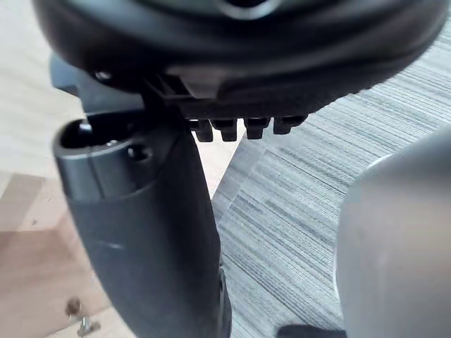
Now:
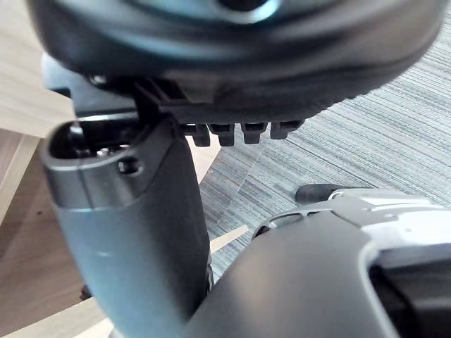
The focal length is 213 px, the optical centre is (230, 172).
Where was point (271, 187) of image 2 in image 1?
[263, 203]
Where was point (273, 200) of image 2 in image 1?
[263, 216]
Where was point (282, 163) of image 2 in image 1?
[274, 179]
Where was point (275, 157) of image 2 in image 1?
[266, 173]
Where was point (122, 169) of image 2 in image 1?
moved
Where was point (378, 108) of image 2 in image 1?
[368, 128]
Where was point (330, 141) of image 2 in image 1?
[320, 159]
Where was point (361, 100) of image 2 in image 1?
[352, 119]
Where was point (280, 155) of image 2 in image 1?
[271, 172]
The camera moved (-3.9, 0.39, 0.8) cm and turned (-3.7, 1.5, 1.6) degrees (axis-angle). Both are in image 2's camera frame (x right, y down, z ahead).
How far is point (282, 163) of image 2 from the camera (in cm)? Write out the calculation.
Same point in image 1: (274, 179)
Lens distortion: small
Corrected for the turn = (274, 179) rotated by (3.7, -1.5, -1.6) degrees = (268, 164)
Parallax in x = 268 − 282 = -14 px
Pixels from centre = 268 − 230 = 38 px
Depth = (focal length × move right − pixels from centre × move ahead) ÷ parallax = (213 × (-3.9) − 38 × 0.8) ÷ (-14) = (-830.7 − 30.4) ÷ (-14) = -861.1 ÷ (-14) = 61.5 cm
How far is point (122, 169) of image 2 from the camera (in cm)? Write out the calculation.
Same point in image 1: it moved, so can't triangulate
Depth ≈ 4.8 cm
